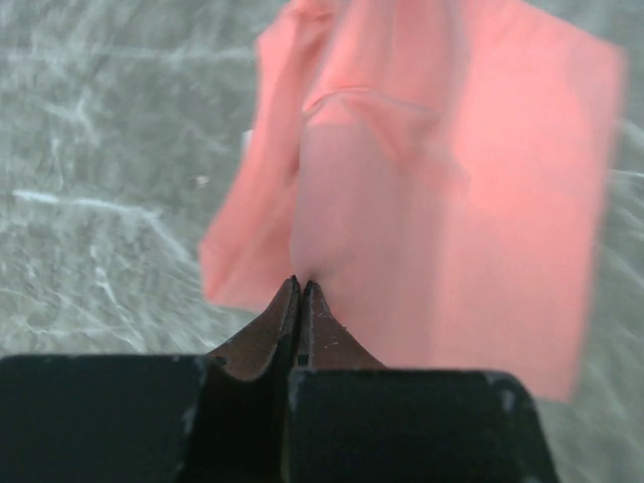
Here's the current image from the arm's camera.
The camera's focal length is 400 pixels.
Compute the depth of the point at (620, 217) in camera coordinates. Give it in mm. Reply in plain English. Somewhere near 276 mm.
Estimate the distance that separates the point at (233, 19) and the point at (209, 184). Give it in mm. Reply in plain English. I get 118 mm.
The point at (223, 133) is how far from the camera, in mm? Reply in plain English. Roughly 272 mm from the viewpoint.
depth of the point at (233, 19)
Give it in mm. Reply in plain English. It's roughly 275 mm from the lens.
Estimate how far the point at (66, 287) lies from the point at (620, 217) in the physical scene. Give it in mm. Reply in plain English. roughly 390 mm
